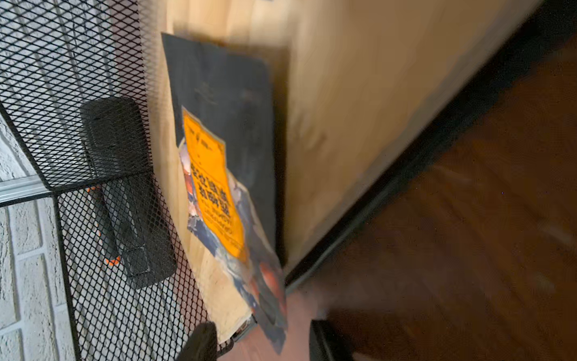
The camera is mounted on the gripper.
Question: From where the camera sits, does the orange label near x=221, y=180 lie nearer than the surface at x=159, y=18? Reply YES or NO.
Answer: YES

